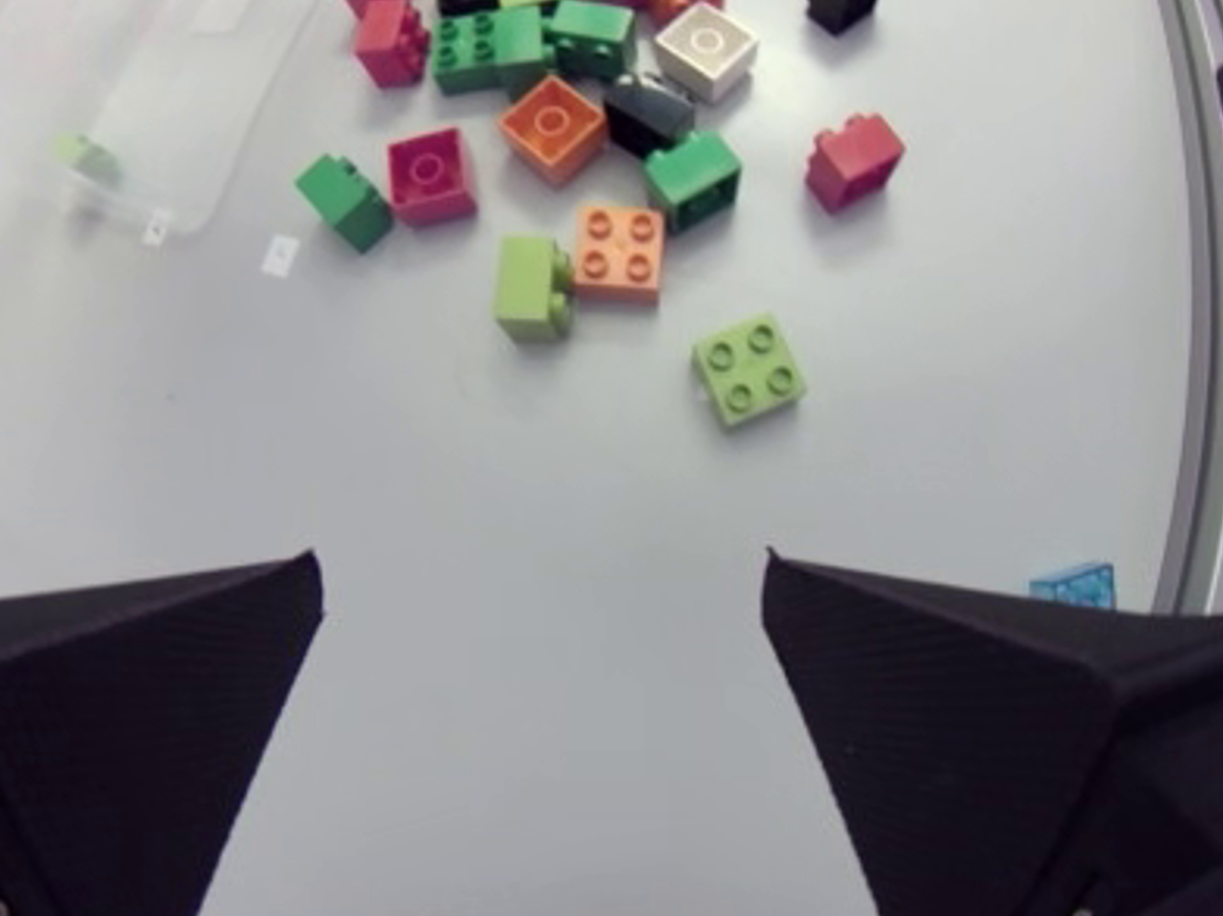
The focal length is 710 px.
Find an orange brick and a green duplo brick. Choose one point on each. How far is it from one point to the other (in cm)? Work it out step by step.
Orange brick: at (620, 236), depth ≈ 25.7 cm
Green duplo brick: at (689, 173), depth ≈ 24.4 cm
Difference across the image ≈ 3.2 cm
Depth difference = 25.7 - 24.4 = 1.3 cm
Distance = √(difference across the image² + depth difference²) = √(3.2² + 1.3²) = 3.5 cm
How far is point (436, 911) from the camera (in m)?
0.238
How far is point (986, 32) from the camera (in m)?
0.266
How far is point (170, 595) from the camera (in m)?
0.068
